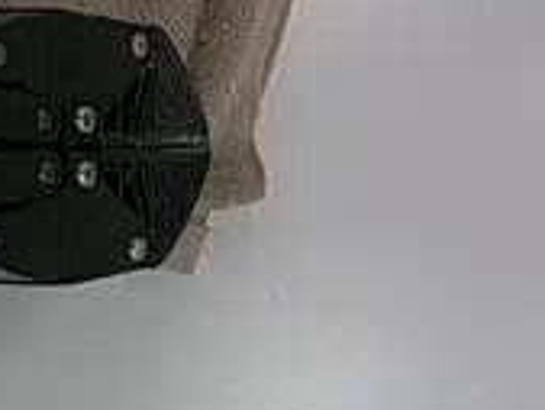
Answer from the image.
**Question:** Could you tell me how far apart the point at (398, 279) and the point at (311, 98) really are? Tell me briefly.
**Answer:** Roughly 0.079 m in a straight line.

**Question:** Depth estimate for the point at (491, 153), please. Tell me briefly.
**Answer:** I'd estimate 0.320 m.

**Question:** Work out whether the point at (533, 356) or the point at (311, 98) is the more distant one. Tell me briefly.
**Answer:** That's the point at (533, 356).

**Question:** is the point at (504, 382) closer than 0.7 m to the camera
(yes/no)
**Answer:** yes

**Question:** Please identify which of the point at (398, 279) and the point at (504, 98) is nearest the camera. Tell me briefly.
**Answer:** Should be the point at (398, 279).

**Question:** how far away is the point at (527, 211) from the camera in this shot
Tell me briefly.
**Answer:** It's about 0.333 m away.

